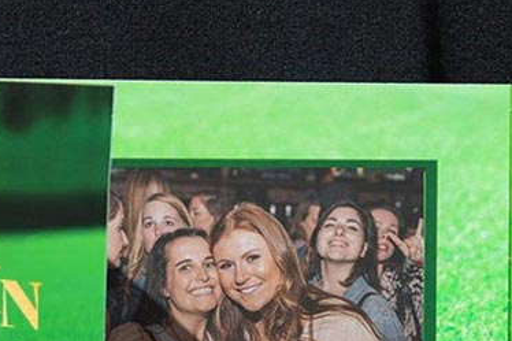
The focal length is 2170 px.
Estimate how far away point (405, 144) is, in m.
0.781
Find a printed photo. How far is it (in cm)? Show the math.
Pixel: (264, 306)
Edge pixels: (106, 319), (423, 292)
Size in pixels = sqrt((423 - 106)^2 + (319 - 292)^2) = 318 px
True size ≈ 11.5 cm
Distance = focal length * true size / size in pixels = 2170 * 11.5 / 318 = 78.5 cm
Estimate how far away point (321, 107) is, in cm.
77.7
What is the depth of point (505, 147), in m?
0.782
